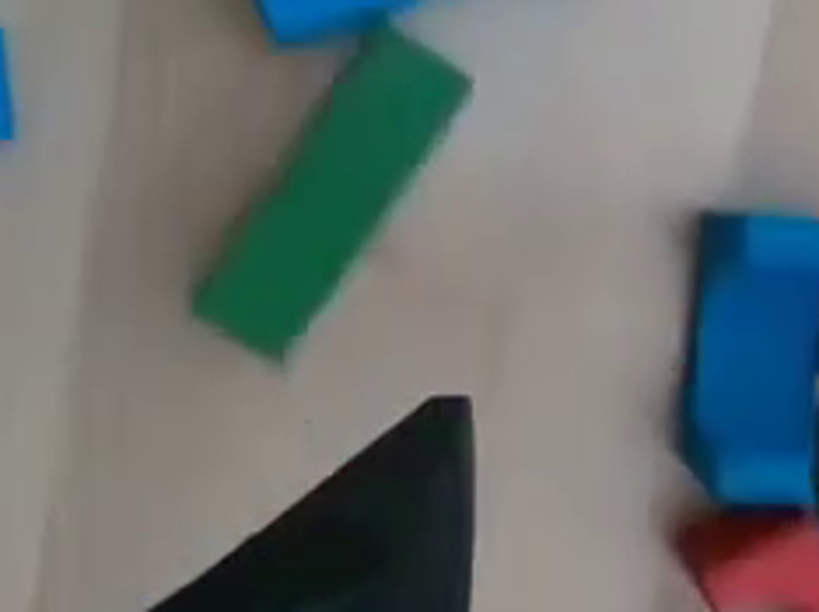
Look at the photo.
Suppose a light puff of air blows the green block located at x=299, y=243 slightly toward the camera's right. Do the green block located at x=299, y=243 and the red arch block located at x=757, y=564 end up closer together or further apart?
Closer together.

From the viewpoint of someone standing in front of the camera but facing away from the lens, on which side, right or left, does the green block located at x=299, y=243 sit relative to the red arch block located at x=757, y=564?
Left.

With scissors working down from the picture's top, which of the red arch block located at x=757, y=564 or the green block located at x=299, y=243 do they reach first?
The green block.

